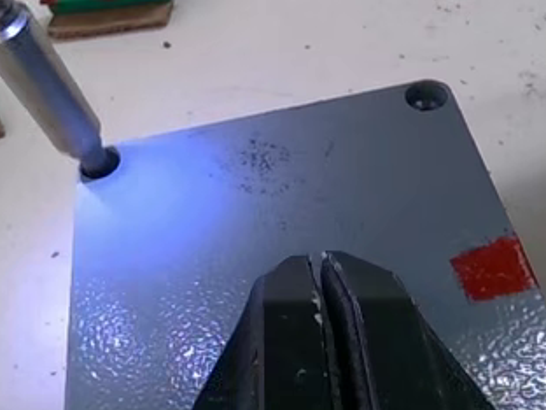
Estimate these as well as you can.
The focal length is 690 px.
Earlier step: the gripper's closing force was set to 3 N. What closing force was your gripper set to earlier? 3 N
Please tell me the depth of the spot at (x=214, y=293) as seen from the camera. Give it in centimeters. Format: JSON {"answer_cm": 10.7}
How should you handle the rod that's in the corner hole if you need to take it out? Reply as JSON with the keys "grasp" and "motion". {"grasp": "close your jaws firmly around the sides of the rod", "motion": "pull slowly along the rod's own axis so it doesn't jam in the hole"}
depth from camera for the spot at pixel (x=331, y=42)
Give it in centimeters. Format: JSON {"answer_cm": 22.6}
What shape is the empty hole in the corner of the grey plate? The hole is round.
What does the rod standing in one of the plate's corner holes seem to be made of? It seems to be made of shiny metal.
